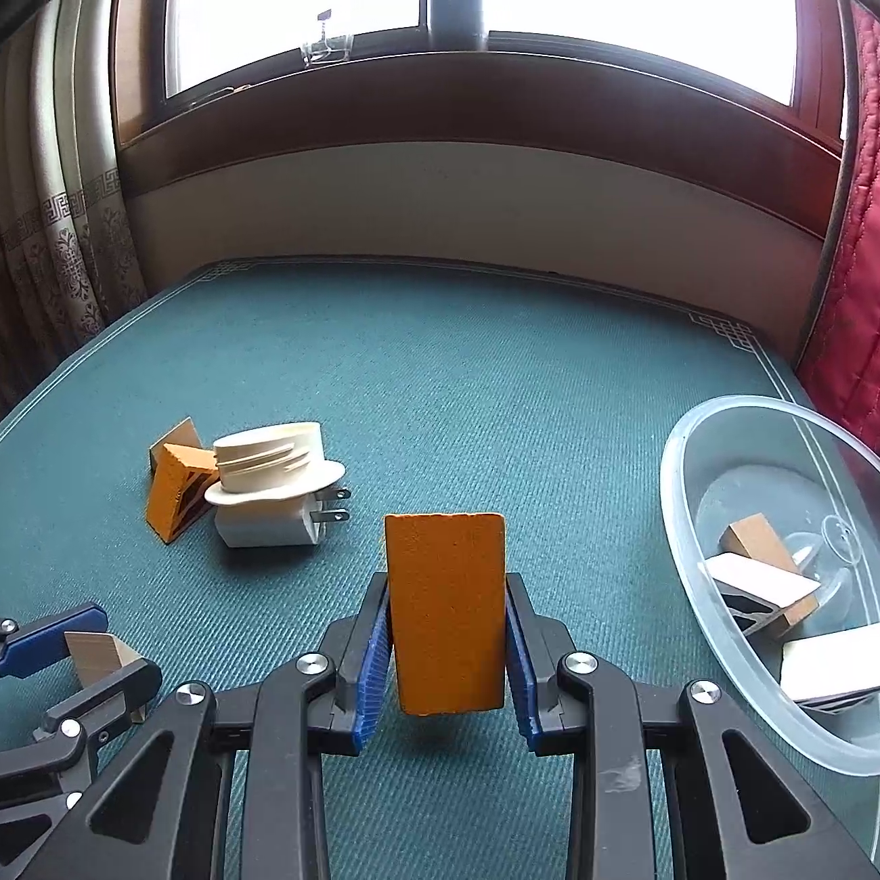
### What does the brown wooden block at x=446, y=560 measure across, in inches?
1.1

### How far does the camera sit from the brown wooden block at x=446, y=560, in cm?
10.1

